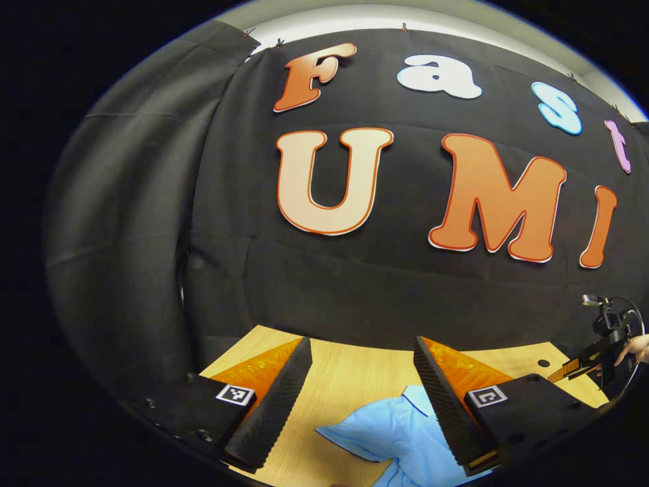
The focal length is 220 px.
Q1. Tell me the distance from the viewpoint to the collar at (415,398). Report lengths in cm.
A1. About 32.7 centimetres.

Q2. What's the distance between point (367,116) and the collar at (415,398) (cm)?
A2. About 78.1 centimetres.

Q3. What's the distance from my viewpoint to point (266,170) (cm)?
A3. About 63.4 centimetres.

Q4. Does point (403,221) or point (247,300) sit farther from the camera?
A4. Point (247,300).

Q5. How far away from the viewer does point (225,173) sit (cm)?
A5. About 61.1 centimetres.

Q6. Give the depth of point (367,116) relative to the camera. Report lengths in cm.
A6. About 45.9 centimetres.

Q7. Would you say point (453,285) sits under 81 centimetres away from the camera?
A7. Yes.

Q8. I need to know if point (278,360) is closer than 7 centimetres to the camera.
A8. No.

